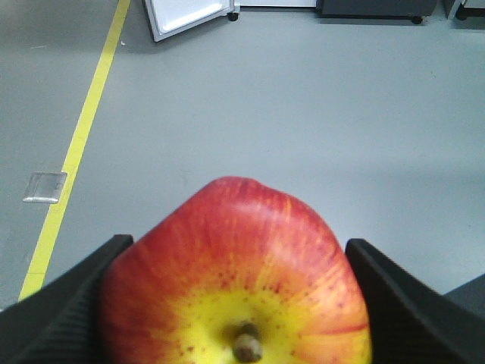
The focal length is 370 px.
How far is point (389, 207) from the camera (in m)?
1.200
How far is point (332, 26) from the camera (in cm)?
165.3
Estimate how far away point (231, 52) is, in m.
1.579
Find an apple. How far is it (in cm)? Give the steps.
Pixel: (243, 278)
Endpoints: (107, 270), (352, 270)
Apparent size = 352 − 107 = 245 px
Actual size ≈ 6.5 cm
Distance from the camera = focal length × actual size ÷ apparent size = 370 × 6.5 ÷ 245 = 9.8 cm
